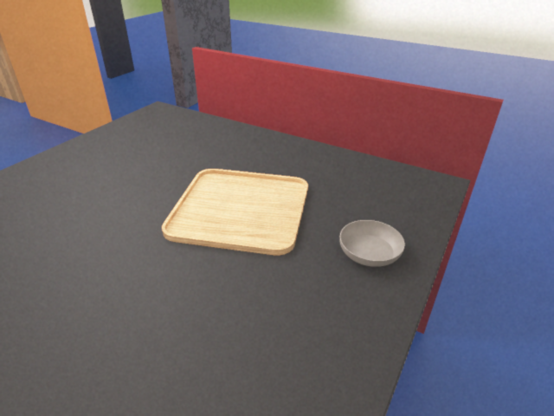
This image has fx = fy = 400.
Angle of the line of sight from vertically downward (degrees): 55 deg
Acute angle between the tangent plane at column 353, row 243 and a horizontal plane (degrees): 1 deg
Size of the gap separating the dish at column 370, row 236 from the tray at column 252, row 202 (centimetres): 7.1 centimeters
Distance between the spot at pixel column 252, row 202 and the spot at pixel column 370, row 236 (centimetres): 22.3 centimeters
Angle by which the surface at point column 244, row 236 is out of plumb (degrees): 90 deg
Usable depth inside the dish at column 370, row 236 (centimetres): 2.2 centimeters
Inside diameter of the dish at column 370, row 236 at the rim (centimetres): 9.7 centimeters
